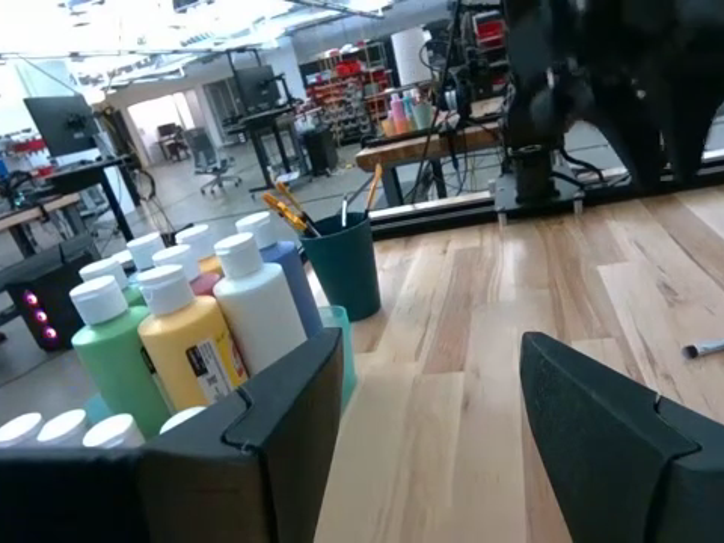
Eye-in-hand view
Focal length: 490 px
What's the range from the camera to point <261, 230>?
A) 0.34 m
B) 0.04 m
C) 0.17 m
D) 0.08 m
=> A
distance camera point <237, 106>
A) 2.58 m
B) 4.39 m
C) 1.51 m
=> B
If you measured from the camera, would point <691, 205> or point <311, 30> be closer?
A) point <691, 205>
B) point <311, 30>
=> A
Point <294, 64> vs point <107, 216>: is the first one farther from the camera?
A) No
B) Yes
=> B
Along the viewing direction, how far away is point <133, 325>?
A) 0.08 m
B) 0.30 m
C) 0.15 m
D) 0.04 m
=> B
